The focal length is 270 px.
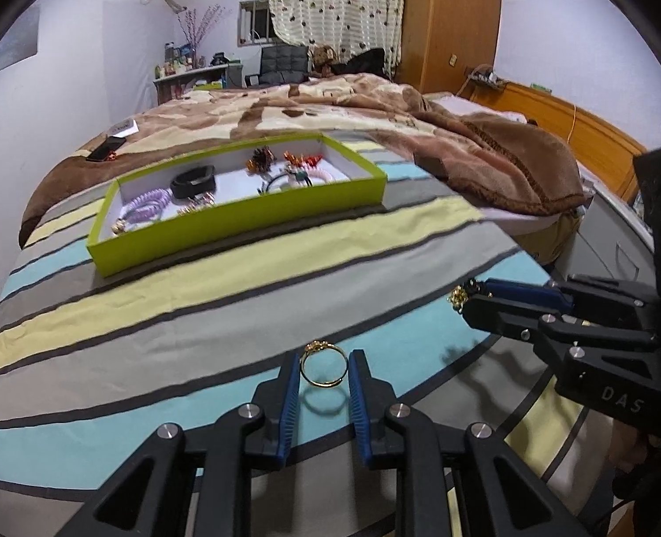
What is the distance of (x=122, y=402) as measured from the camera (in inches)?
4.08

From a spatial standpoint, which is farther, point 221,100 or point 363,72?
point 363,72

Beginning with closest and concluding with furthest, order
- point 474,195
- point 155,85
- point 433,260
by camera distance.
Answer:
point 433,260 → point 474,195 → point 155,85

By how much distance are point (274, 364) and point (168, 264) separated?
0.120m

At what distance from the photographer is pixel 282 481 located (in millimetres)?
91

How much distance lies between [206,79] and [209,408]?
267.2 centimetres

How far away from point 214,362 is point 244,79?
101.83 inches

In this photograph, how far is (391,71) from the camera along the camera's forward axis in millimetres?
1989

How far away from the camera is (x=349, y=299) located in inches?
6.86

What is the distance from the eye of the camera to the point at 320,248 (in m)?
0.208

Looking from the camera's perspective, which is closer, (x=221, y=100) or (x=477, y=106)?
(x=221, y=100)

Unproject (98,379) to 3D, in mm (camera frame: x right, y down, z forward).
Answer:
(-141, 64, 109)

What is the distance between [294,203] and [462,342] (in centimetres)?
16.7

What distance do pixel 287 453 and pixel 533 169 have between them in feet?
2.876

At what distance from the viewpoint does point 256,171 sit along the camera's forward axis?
303 mm

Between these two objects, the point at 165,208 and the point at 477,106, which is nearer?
the point at 165,208

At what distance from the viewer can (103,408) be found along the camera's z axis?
0.098m

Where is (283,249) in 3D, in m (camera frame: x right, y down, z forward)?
(-0.036, -0.014, 0.204)

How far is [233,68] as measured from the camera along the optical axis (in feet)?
5.732

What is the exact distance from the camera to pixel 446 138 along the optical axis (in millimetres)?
788

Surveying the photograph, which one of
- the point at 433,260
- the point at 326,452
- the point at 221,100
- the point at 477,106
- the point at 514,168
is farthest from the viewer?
the point at 477,106

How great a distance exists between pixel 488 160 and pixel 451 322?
2.352ft

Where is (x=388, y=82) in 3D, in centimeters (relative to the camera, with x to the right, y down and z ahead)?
(31.7, -101.4, 119.1)
